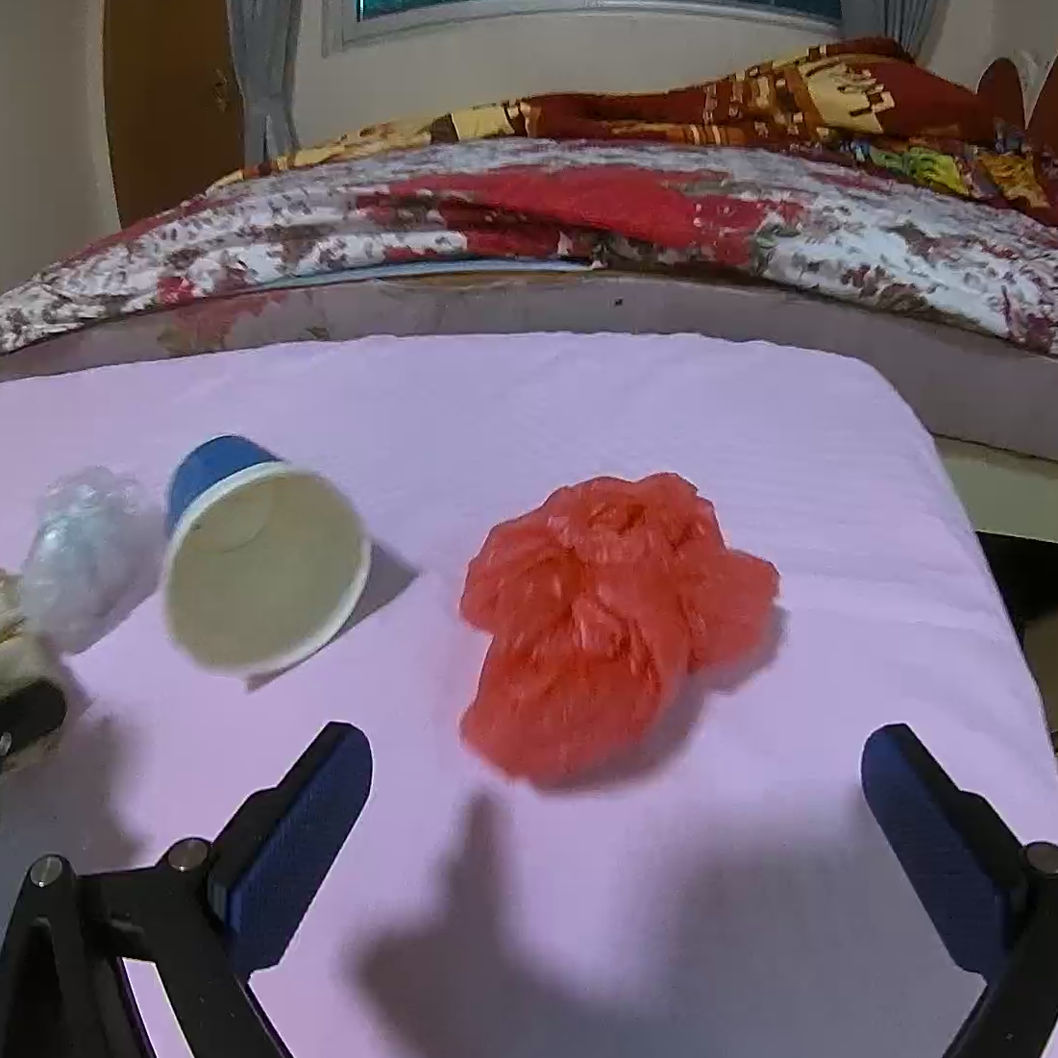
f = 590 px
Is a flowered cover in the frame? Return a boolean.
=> true
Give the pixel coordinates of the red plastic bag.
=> (600, 618)
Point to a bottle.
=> I can't see the bottle here.
